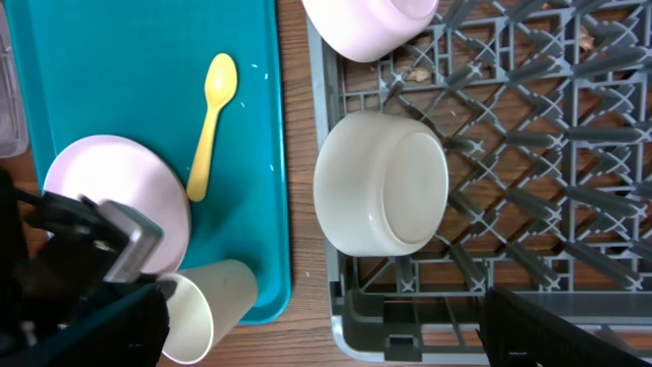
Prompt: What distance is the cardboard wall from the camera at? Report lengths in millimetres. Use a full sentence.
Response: I don't see a cardboard wall.

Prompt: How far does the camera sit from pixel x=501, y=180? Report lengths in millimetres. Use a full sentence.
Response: In this image, the depth of pixel x=501, y=180 is roughly 317 millimeters.

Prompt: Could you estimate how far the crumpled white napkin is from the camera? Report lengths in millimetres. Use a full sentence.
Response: I can't see the crumpled white napkin here.

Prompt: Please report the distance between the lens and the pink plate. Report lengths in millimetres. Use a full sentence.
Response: The distance between the lens and the pink plate is 385 millimeters.

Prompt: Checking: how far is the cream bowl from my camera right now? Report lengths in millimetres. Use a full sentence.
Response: The cream bowl is at a depth of 211 millimeters.

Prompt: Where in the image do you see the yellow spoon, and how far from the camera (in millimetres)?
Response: x=211, y=122, 345 millimeters

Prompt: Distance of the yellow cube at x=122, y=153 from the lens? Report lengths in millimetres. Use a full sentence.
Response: The camera can't see the yellow cube from here.

